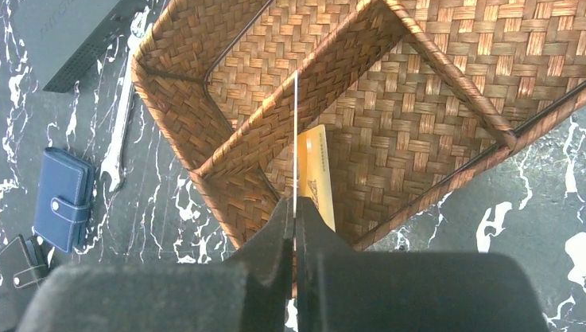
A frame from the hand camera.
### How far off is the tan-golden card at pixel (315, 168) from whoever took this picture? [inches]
around 9.3 inches

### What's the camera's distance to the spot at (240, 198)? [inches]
around 9.4 inches

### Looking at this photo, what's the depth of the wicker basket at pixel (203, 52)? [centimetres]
around 27.5 centimetres

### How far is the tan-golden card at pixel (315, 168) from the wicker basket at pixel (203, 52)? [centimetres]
around 13.2 centimetres

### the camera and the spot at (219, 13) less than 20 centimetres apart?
nope

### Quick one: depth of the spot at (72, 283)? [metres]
around 0.033 metres

